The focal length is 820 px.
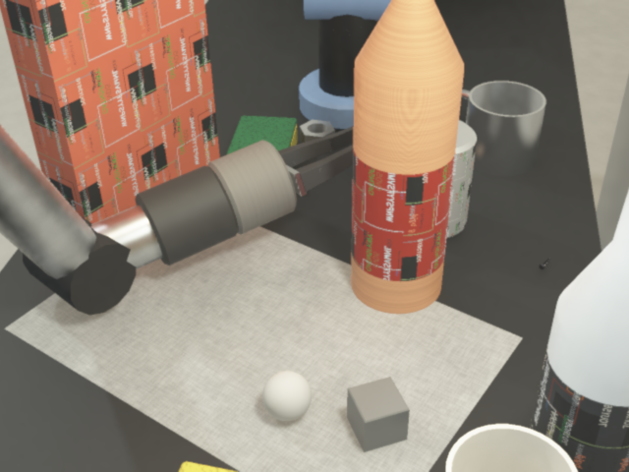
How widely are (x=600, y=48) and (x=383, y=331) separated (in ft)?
7.442

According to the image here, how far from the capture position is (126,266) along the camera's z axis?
2.473 feet

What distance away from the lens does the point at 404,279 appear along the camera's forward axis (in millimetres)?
742

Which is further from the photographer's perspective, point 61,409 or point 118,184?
point 118,184

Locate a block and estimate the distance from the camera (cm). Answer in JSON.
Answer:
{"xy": [377, 414], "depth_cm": 62.4}

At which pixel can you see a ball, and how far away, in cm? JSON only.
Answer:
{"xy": [287, 395], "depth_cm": 64.3}

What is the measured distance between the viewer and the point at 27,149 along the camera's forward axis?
2245mm

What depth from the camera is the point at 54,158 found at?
0.776 meters

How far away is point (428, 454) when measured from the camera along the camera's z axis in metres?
0.639

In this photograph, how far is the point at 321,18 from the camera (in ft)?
3.222

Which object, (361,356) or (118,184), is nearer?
(361,356)

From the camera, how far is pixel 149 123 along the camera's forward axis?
82.4cm

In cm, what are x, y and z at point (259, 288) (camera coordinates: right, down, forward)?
(-5.3, 5.1, 79.9)

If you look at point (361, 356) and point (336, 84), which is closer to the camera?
point (361, 356)

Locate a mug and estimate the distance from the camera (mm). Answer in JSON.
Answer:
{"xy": [505, 134], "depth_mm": 918}

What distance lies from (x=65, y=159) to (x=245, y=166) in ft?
0.546

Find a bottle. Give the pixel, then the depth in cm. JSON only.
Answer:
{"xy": [621, 325], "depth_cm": 45.7}

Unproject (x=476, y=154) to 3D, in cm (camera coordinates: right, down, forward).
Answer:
(18.8, -9.4, 95.2)

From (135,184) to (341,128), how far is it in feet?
1.002

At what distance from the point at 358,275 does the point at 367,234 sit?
0.056m

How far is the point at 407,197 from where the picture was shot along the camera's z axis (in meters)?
0.687
